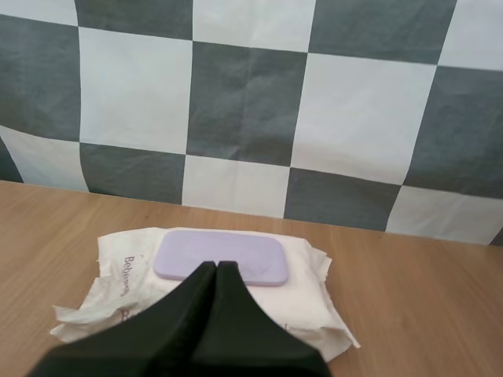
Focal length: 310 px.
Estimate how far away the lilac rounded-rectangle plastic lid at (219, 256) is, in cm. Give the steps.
Real size ~ 10.9 cm
Opposite edges: (158, 252), (286, 261)
Size in the image = sqrt((286 - 158)**2 + (261 - 252)**2) = 128 px
Depth = focal length * real size / size in the image = 310 * 10.9 / 128 = 26.4 cm
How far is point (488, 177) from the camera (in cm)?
39.5
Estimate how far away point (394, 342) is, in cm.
28.7
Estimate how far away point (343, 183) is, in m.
0.438
